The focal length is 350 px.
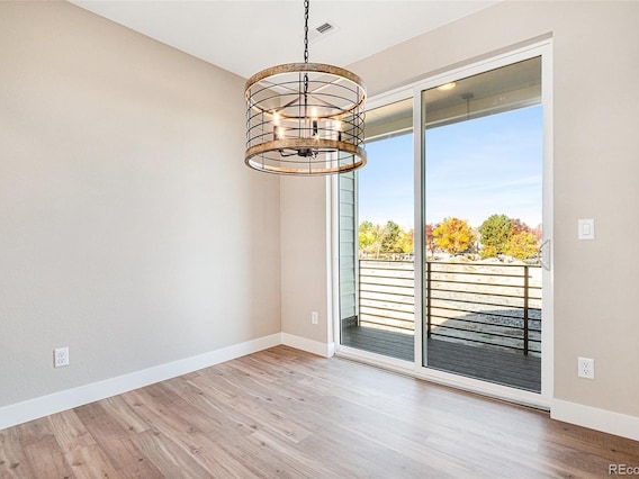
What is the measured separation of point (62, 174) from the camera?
95.1 inches

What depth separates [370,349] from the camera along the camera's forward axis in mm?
3358

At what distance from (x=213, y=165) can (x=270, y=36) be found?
4.02 feet

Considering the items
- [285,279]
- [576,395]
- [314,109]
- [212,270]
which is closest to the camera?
[314,109]

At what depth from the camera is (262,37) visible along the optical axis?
9.37ft

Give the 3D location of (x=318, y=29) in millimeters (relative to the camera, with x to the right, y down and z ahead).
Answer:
(-4, -1633, 2719)

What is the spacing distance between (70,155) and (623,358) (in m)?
3.76

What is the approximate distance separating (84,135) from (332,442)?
8.72 ft

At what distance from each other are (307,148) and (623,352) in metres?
2.15

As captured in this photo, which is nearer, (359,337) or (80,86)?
(80,86)

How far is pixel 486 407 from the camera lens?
2.38 meters

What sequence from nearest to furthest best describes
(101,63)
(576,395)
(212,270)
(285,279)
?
(576,395)
(101,63)
(212,270)
(285,279)

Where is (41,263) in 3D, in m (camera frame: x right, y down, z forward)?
(-1.85, 0.16, 2.33)

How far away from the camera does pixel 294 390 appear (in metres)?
2.71

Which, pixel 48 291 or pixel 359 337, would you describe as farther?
pixel 359 337

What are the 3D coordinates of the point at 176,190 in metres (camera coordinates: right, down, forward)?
(-1.24, -0.42, 3.04)

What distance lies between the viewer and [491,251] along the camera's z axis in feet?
8.58

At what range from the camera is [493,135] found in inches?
102

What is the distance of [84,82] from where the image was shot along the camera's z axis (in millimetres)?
2525

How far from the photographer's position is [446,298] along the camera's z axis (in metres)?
2.88

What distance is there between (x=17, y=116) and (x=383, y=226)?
2.78 m

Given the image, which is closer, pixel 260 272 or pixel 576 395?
pixel 576 395

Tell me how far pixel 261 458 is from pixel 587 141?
8.71ft
